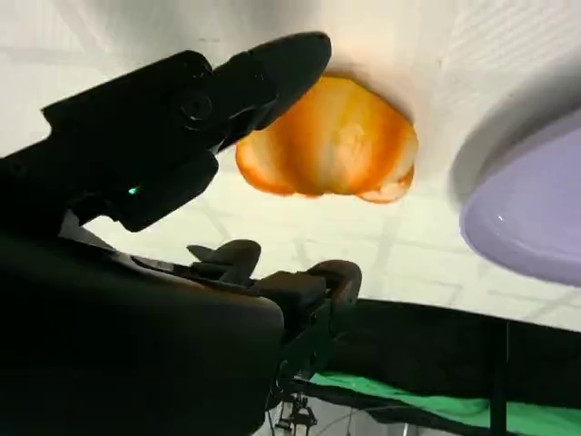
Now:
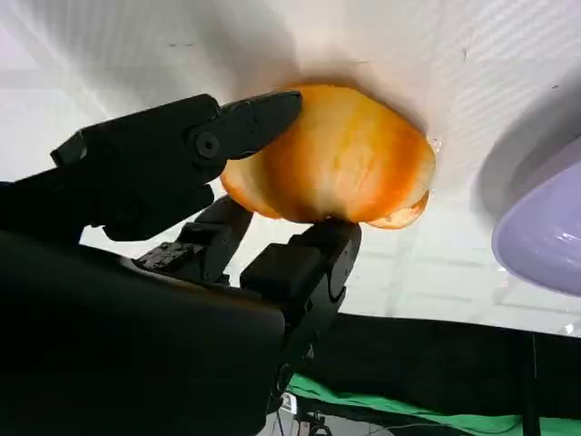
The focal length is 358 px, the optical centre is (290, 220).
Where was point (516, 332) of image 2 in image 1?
[491, 323]
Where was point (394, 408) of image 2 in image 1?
[373, 387]
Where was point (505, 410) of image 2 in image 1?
[475, 392]
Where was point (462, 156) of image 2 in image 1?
[439, 148]
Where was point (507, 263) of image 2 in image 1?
[474, 245]
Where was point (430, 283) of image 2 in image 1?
[411, 265]
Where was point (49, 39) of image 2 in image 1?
[96, 26]
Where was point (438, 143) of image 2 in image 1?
[419, 136]
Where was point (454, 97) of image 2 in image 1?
[432, 98]
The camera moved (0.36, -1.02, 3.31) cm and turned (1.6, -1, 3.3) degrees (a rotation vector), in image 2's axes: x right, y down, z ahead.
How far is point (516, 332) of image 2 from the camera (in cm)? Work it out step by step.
Match in image 1: (491, 323)
Lens distortion: small
With the camera's turn undone = (491, 323) rotated by (-1.6, 1, -3.3) degrees = (507, 323)
Parallax in x = 507 - 516 = -9 px, too small to triangulate
Estimated depth ~ 67.2 cm
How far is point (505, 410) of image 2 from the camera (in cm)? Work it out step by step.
Match in image 1: (475, 392)
Lens distortion: small
With the camera's turn undone = (475, 392) rotated by (-1.6, 1, -3.3) degrees = (496, 395)
Parallax in y = 395 - 410 = -15 px
Pixels from centre = 395 - 220 = 175 px
Depth = (focal length * move down - pixels from centre * move ahead) / parallax = (358 * (-1.02) - 175 * 3.31) / (-15) = (-365.16 - 579.25) / (-15) = -944.41 / (-15) = 63.0 cm
